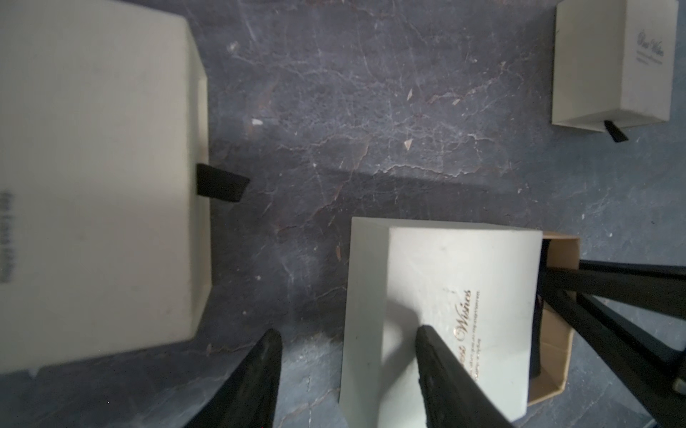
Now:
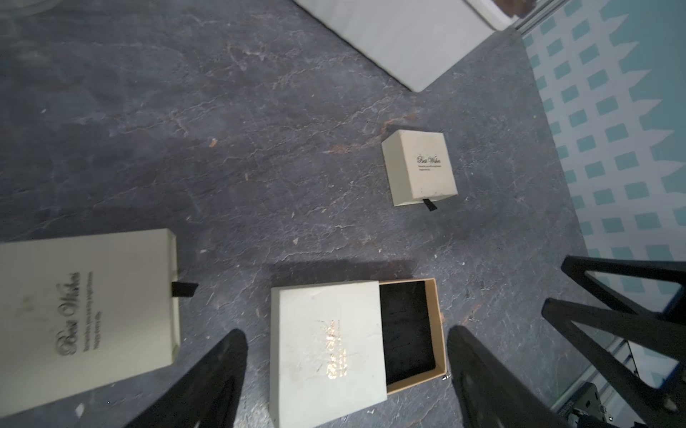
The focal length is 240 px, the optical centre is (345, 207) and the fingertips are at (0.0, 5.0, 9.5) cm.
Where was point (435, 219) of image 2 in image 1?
[595, 160]
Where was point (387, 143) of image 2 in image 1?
[570, 5]
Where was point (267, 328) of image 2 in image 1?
[347, 280]
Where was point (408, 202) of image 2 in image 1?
[578, 120]
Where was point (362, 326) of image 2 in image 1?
[506, 304]
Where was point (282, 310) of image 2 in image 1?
[391, 260]
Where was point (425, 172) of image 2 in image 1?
[642, 67]
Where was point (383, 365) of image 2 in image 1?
[526, 367]
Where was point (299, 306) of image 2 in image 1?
[419, 259]
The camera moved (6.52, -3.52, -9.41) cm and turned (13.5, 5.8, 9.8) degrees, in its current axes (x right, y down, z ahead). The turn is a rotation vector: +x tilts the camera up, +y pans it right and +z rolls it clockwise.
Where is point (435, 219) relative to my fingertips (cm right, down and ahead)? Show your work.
Match in image 1: (595, 160)
Lens distortion: small
Without the rotation = (595, 160) rotated by (-13.5, -5.8, -9.8) degrees = (537, 184)
Disparity in x = 537 - 435 = 102 px
Pixels from centre = 537 - 345 = 192 px
Depth = (focal length × move right - pixels from centre × move ahead) / disparity = (240 × 6.52 - 192 × (-9.41)) / 102 = (1564.8 - (-1806.72)) / 102 = 3371.52 / 102 = 33.1 cm
Right of the camera ≈ 12.3 cm
Down from the camera ≈ 1.5 cm
From the fingertips = (right, down, depth) - fingertips = (12.3, 1.5, 33.1) - (0.0, 5.0, 9.5) = (12.3, -3.5, 23.6) cm
If I closed now, would that point be between the fingertips? no
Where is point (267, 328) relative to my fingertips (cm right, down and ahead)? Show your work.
Match in image 1: (347, 280)
Lens distortion: small
Without the rotation = (347, 280) rotated by (-13.5, -5.8, -9.8) degrees = (341, 348)
Disparity in x = 341 - 267 = 74 px
Pixels from centre = 341 - 345 = -4 px
Depth = (focal length × move right - pixels from centre × move ahead) / disparity = (240 × 6.52 - (-4) × (-9.41)) / 74 = (1564.8 - 37.64) / 74 = 1527.16 / 74 = 20.6 cm
Right of the camera ≈ -6.7 cm
Down from the camera ≈ 9.7 cm
From the fingertips = (right, down, depth) - fingertips = (-6.7, 9.7, 20.6) - (0.0, 5.0, 9.5) = (-6.7, 4.7, 11.1) cm
If I closed now, would that point be between the fingertips? no
